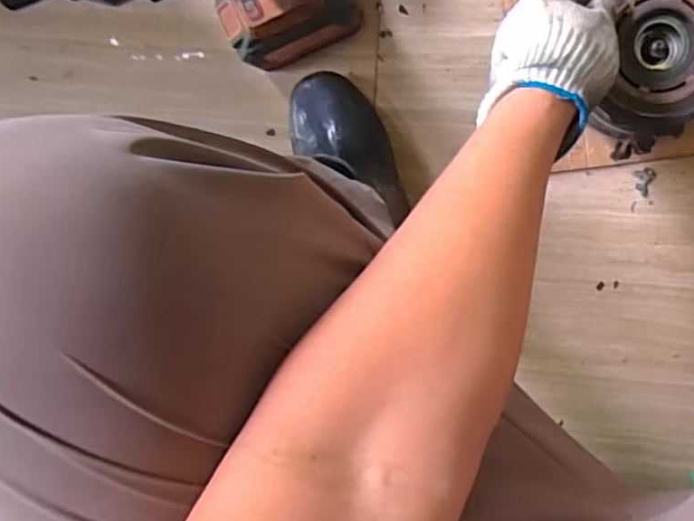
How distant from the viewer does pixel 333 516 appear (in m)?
0.226

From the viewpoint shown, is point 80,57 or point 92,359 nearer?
point 92,359

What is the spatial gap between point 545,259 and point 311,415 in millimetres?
477

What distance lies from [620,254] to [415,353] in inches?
18.34

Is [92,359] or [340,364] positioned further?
[340,364]

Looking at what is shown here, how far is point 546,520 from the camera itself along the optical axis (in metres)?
0.322

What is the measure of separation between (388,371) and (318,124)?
469 millimetres

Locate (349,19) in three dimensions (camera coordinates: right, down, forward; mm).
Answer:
(10, -251, 657)

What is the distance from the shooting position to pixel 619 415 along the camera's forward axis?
64.6 cm

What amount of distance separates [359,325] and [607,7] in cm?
29.4

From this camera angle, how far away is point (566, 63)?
0.336 m

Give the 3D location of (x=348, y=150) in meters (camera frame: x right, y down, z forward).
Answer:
(0.010, -0.116, 0.668)

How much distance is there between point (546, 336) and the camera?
2.181 feet

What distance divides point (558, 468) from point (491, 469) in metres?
0.048

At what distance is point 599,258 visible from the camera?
639mm

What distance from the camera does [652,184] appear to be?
610 mm

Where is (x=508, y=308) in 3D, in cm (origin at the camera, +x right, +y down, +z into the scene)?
(7.7, 2.3, 28.1)

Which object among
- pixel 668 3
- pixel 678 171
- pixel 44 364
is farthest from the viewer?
pixel 678 171

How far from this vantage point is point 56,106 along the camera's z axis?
83.1cm

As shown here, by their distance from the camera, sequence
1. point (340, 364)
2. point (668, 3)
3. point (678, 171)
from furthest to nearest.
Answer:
point (678, 171) → point (668, 3) → point (340, 364)

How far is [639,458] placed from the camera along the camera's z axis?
0.650 meters

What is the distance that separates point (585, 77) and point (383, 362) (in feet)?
0.685

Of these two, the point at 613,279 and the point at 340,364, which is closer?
the point at 340,364
